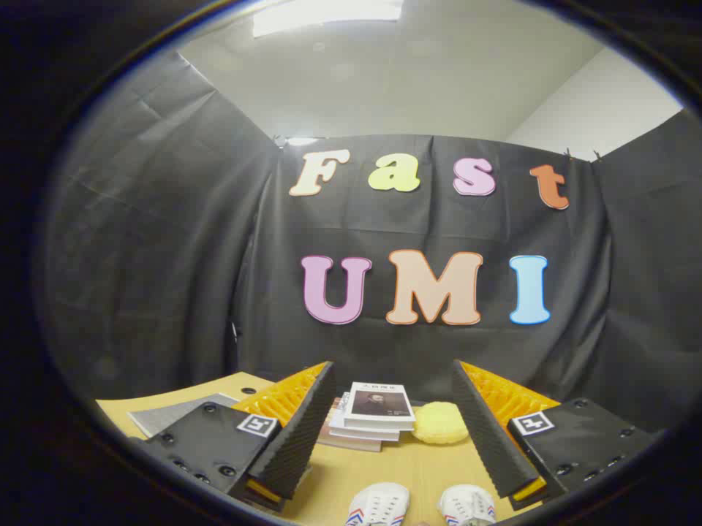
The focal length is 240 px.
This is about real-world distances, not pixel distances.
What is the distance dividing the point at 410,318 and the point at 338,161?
0.971 metres

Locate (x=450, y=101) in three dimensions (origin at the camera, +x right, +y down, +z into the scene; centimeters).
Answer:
(74.2, -163.8, 148.6)

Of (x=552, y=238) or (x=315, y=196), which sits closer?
(x=552, y=238)

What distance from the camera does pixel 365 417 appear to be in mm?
436

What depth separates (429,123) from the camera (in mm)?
1801

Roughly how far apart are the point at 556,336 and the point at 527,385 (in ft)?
0.841

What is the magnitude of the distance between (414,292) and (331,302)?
349mm

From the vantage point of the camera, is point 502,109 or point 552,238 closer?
point 552,238

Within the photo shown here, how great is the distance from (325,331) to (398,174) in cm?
87.7

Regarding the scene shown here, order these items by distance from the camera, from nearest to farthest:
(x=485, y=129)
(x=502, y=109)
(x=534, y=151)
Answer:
(x=534, y=151) < (x=502, y=109) < (x=485, y=129)

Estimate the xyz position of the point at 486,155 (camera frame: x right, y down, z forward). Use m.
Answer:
(0.634, -0.627, 0.937)

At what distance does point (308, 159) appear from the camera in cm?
125.7

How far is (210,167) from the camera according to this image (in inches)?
35.22

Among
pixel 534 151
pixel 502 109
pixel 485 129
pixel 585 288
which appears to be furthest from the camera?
pixel 485 129

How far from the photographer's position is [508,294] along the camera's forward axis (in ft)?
2.510

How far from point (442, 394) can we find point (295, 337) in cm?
67.3

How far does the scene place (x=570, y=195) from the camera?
0.741 metres

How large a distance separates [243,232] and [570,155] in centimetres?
183.5

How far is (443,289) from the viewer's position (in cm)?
85.2

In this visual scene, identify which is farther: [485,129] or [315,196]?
[485,129]

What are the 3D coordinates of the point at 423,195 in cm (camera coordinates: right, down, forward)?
(30.5, -34.2, 97.3)

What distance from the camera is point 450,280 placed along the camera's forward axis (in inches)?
33.48

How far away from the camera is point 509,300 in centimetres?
75.4
